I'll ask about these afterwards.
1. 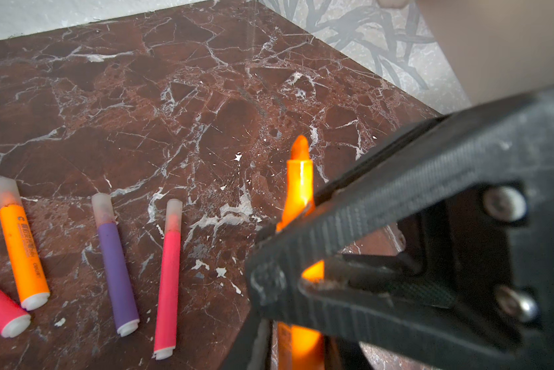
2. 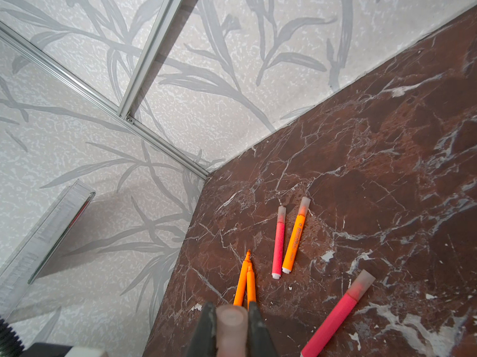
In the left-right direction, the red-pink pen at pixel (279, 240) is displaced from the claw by 9.9 cm to the right.
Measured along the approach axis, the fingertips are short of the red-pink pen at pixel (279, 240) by 25.1 cm.
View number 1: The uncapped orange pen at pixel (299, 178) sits 5.5 cm from the gripper's fingertips.
